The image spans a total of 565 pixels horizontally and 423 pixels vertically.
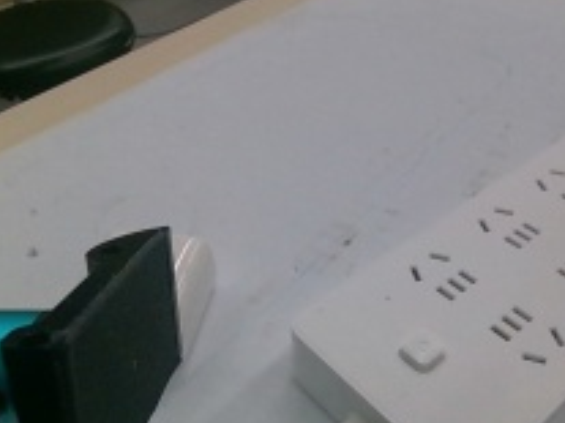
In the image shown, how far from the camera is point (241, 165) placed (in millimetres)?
340

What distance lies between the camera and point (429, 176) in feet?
1.051

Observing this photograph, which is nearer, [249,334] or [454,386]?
[454,386]

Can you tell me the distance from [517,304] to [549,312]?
0.012 m

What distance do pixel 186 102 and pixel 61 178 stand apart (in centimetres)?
9.9

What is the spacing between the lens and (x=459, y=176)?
319 mm

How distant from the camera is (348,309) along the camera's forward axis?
21.1 centimetres

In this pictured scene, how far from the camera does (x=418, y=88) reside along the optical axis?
1.306 ft

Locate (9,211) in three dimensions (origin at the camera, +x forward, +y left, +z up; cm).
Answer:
(32.0, 13.9, -0.1)

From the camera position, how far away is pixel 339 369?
0.191 meters

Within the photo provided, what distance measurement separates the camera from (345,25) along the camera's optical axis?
0.482 m

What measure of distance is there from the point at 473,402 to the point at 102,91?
354mm

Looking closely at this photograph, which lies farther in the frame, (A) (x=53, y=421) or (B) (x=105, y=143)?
(B) (x=105, y=143)

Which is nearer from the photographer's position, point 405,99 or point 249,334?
point 249,334

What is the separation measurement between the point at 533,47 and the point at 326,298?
322 mm

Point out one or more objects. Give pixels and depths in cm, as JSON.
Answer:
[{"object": "charger", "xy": [195, 287], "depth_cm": 24.4}, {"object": "strip", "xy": [522, 298], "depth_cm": 21.0}]

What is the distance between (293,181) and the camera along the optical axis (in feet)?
1.066

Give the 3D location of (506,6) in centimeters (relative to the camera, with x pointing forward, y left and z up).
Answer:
(49.9, -19.0, 17.3)
